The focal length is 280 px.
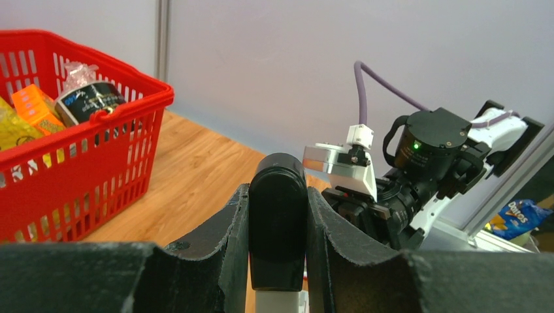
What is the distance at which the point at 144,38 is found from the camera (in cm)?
81.0

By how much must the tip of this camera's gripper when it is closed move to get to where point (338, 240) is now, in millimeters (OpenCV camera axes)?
(17, 6, -70)

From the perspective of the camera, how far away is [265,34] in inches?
29.02

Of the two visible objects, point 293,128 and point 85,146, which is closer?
point 85,146

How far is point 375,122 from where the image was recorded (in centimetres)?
74.1

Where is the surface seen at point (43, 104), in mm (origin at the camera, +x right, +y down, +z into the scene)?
(-386, -88, 452)

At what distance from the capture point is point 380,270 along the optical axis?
42 mm

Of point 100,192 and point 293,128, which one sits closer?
point 100,192

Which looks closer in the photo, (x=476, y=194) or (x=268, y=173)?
(x=268, y=173)

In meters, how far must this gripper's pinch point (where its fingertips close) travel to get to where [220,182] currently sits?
0.554

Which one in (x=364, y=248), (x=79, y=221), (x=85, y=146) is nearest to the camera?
(x=364, y=248)

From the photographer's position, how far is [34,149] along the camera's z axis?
0.296 m

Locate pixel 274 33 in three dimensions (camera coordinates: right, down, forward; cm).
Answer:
(-1.9, -32.5, 72.8)

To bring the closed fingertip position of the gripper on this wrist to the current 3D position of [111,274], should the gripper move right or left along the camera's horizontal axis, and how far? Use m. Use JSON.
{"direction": "left", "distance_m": 0.018}

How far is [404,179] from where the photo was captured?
1.008ft

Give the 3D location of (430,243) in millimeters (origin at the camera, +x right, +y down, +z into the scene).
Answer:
(372, 212, 701)

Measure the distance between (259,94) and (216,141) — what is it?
18.2cm

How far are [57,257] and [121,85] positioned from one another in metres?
0.556

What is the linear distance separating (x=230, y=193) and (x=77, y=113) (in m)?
0.335

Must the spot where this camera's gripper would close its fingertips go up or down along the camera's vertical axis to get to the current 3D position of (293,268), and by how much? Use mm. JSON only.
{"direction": "down", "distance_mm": 35}

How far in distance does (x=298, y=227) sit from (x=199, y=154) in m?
0.662

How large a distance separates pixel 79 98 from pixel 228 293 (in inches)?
19.38

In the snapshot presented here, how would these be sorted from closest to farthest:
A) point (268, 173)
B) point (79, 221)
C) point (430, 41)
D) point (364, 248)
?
point (364, 248), point (268, 173), point (79, 221), point (430, 41)

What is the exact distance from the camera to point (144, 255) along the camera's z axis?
0.035m

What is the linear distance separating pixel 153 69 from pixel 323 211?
0.917 m

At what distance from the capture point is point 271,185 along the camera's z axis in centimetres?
12.2

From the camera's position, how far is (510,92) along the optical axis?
611mm
